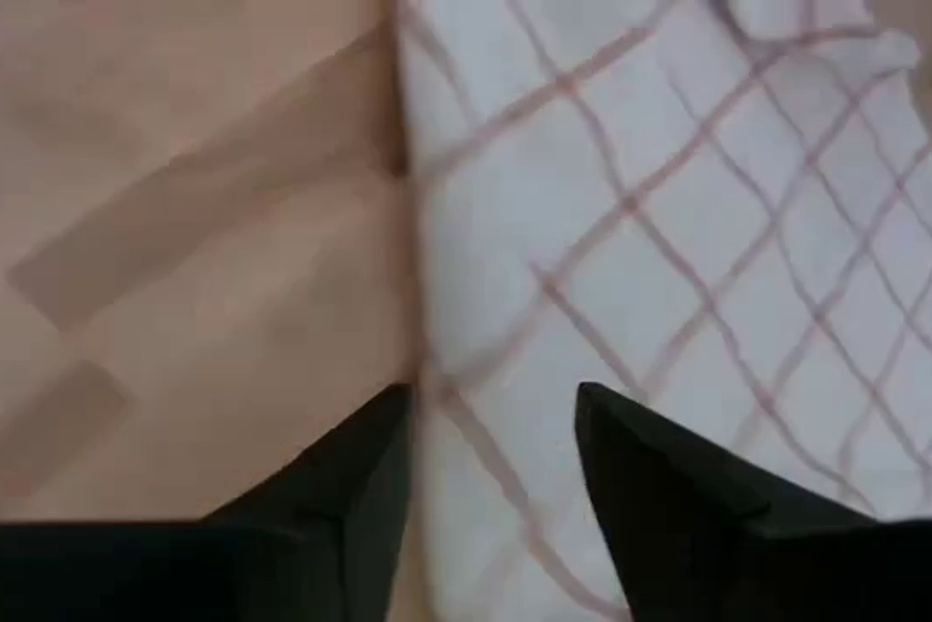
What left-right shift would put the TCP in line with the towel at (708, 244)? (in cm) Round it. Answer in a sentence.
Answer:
To line the gripper up with the towel at (708, 244), it needs to move 10 cm to the right.
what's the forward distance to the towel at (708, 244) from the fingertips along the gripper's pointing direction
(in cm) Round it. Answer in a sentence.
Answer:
The towel at (708, 244) lies ahead of the gripper tips, along the gripper axis, by 14 cm.
